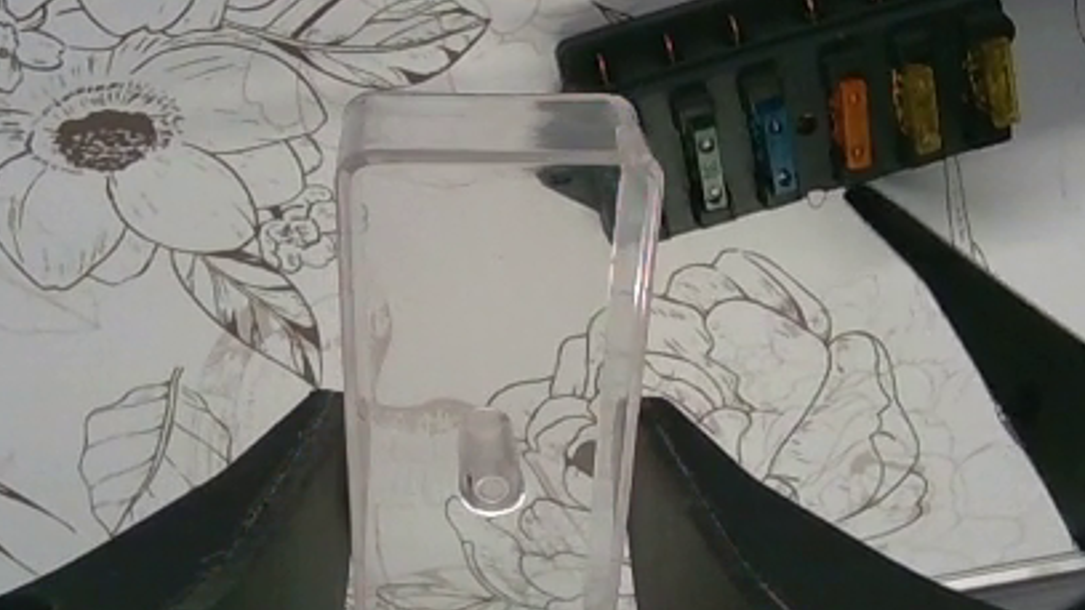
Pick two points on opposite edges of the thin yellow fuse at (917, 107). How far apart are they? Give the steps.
Real size ≈ 2.0 cm
Endpoints: (912, 64), (923, 156)
Size in the image = √((923 - 912)² + (156 - 64)²) = 93 px
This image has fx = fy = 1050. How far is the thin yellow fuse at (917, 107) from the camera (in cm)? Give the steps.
Distance from the camera = focal length × real size / size in the image = 1050 × 2.0 / 93 = 22.6 cm
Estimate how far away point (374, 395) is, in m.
0.14
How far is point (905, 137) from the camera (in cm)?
22.6
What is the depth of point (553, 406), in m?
0.14
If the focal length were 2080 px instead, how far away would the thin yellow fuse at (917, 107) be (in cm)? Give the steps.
Distance from the camera = focal length × real size / size in the image = 2080 × 2.0 / 93 = 44.7 cm
